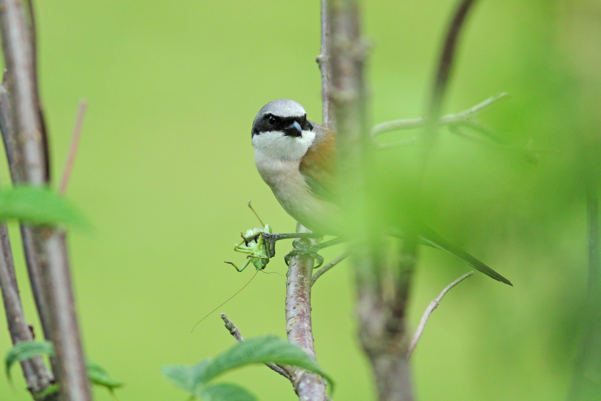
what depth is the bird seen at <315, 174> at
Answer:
About 364 mm.
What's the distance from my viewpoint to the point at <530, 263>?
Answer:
About 139 mm.
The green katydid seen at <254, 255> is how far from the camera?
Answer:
About 334 mm.
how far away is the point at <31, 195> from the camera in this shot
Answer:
About 142 mm.
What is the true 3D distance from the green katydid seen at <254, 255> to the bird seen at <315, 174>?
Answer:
About 53 mm.
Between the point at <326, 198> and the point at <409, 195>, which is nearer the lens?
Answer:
The point at <409, 195>.
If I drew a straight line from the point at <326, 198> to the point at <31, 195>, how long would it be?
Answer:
About 227 mm.
